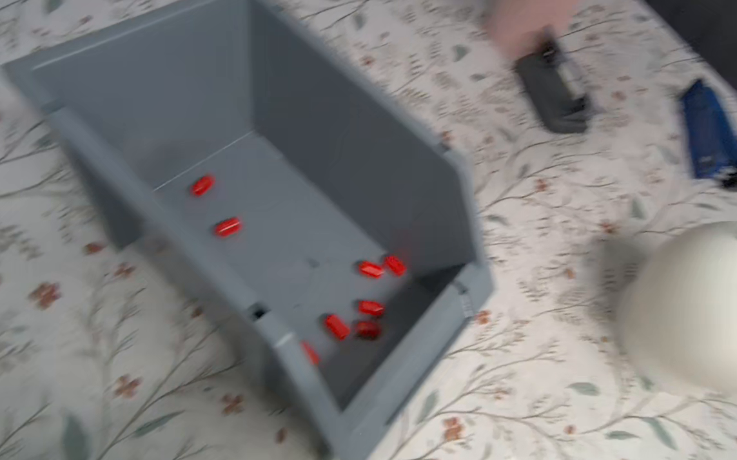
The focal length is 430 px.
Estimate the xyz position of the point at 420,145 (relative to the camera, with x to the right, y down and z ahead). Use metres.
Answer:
(0.032, -0.047, 0.268)

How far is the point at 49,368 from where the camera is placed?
0.263 m

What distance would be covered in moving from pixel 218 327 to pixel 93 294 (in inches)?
3.21

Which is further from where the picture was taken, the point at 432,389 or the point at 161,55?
the point at 432,389

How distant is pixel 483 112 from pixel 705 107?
11.36 inches

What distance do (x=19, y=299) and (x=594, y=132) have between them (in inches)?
21.30

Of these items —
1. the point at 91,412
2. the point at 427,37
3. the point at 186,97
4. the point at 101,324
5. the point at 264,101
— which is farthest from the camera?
the point at 427,37

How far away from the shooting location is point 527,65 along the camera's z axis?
51.1 centimetres

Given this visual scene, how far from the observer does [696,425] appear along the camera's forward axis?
0.321 metres

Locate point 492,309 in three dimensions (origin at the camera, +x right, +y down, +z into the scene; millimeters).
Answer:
(102, 61, 343)

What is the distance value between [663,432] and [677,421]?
1.8cm

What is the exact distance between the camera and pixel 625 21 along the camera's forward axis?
64.0 centimetres

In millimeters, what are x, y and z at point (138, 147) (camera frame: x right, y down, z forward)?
(-148, -48, 296)

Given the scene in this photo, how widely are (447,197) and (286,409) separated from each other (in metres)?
0.163

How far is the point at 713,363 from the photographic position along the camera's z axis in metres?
0.279

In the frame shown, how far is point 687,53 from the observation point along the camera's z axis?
0.632 m

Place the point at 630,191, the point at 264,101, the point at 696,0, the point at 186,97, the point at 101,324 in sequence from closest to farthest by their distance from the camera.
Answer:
the point at 101,324 < the point at 186,97 < the point at 264,101 < the point at 630,191 < the point at 696,0

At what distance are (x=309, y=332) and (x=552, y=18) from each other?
0.423 meters

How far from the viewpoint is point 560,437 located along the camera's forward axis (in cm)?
29.6

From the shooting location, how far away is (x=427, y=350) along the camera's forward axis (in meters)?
0.258

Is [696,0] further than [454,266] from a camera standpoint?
Yes

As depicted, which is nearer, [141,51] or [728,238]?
[141,51]

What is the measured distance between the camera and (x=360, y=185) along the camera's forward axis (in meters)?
0.325
